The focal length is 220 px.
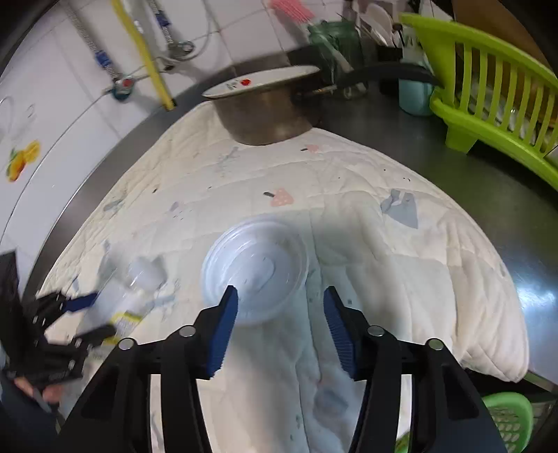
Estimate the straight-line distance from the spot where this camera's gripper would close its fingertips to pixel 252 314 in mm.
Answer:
44

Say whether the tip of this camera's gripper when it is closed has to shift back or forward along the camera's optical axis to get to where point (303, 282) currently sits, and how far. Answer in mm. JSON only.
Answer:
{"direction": "forward", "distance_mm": 32}

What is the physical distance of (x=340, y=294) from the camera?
15.0 cm

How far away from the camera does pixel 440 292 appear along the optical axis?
0.119m

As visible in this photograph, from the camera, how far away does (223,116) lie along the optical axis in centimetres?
28.7

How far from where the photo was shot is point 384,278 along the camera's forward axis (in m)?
0.142

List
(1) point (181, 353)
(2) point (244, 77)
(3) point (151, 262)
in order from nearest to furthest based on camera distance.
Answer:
(1) point (181, 353)
(3) point (151, 262)
(2) point (244, 77)

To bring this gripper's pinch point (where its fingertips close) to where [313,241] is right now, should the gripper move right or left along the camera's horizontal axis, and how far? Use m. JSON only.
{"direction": "right", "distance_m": 0.029}

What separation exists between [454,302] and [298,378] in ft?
0.415

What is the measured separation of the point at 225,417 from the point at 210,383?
0.108 feet

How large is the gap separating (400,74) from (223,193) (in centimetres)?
27.0

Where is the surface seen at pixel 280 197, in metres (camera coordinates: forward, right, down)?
(0.226, 0.003, -0.042)

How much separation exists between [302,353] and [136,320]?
182mm

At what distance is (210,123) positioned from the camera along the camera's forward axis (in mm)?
393

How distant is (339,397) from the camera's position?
109mm

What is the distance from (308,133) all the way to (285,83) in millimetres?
87

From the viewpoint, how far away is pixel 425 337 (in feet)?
0.353

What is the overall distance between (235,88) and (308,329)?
0.396 metres

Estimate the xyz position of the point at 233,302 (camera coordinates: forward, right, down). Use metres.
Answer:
(0.109, -0.024, 0.035)

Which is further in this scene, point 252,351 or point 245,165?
point 245,165

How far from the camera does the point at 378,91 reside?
1.118 feet

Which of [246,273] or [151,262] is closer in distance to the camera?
[246,273]

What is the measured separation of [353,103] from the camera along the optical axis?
1.076 feet

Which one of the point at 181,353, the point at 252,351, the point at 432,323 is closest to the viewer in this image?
the point at 181,353

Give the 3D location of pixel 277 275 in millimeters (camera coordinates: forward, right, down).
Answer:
(175, -1, 32)

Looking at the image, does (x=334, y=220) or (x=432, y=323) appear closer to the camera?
(x=432, y=323)

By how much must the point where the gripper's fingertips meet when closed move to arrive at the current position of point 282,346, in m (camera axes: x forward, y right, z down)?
(0.013, 0.002, 0.043)
